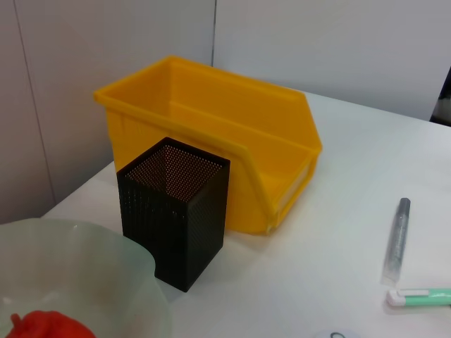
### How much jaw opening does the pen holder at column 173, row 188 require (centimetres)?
About 9.9 cm, judging by the image.

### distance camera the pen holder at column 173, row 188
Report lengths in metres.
Depth: 0.434 m.

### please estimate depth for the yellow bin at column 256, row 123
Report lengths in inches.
Depth: 20.4 in.

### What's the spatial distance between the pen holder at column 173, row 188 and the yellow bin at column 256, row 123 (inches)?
roughly 5.7 in

